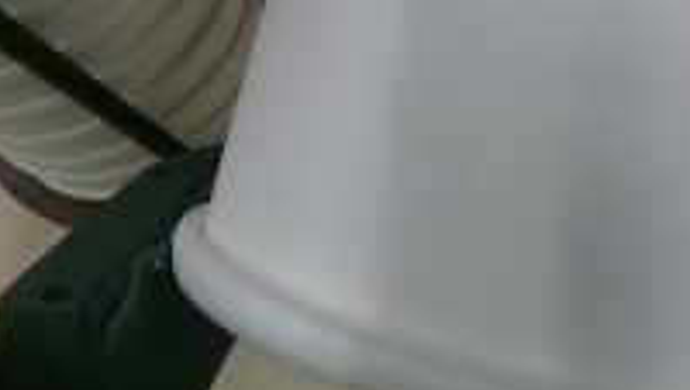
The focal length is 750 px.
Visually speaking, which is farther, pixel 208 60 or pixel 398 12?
pixel 208 60

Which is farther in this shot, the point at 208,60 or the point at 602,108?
the point at 208,60

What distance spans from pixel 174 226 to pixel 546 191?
4.0 cm

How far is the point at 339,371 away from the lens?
5.4cm

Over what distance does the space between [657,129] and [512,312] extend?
1.6 centimetres

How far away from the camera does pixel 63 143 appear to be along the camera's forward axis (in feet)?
0.633

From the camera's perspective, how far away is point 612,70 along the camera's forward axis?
4.9cm

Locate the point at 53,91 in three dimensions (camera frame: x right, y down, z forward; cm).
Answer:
(-6.1, -2.3, 17.1)

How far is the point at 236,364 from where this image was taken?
216 millimetres

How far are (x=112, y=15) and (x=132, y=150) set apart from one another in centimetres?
4.8

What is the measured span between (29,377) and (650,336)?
0.047 meters

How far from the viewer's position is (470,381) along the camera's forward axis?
50 mm

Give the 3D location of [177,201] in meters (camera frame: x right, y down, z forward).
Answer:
(-0.016, 0.001, 0.079)

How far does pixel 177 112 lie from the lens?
198 millimetres

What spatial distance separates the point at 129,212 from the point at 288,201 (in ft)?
0.076

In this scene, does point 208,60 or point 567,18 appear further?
point 208,60

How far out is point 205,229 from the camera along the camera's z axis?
7.3cm

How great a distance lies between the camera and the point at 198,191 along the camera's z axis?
82 mm

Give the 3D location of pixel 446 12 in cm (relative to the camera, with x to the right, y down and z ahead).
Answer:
(0.8, -1.4, 5.4)

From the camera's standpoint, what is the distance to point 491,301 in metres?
0.051
